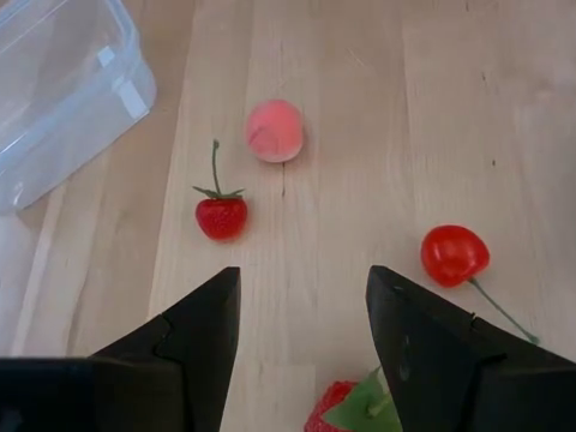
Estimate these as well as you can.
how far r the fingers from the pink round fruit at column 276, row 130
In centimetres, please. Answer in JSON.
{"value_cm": 10.9}
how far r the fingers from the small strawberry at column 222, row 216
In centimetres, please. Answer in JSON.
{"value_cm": 9.8}
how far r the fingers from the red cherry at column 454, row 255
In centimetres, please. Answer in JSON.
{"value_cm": 7.7}
